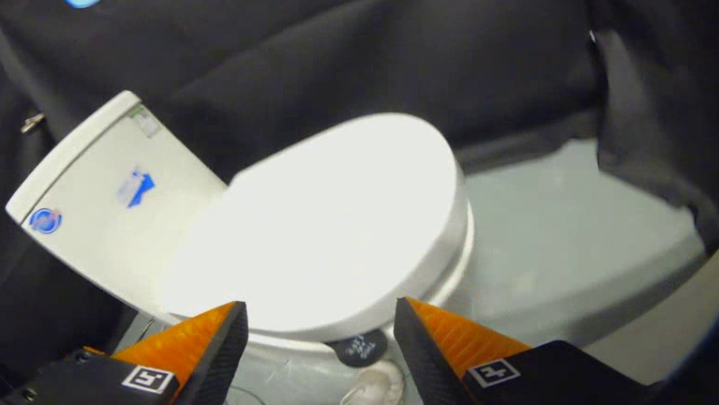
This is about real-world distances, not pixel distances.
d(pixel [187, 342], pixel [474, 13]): 69.9 centimetres
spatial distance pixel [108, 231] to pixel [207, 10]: 57.6 centimetres
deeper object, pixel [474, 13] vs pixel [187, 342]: Pixel [474, 13]
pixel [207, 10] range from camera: 49.8 centimetres
